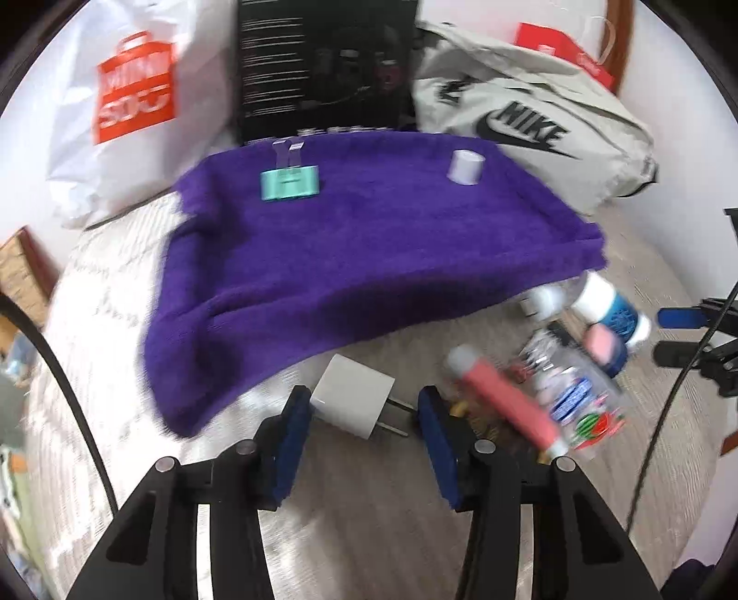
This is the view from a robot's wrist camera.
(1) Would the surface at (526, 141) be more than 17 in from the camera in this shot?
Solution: nope
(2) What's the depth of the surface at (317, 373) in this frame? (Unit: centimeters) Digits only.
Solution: 14.1
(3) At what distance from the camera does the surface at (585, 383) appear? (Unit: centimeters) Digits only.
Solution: 11.1
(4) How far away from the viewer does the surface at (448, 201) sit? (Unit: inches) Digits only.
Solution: 9.4
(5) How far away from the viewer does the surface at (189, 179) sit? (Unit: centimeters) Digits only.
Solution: 18.5
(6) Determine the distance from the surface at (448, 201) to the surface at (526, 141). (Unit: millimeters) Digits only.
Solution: 171
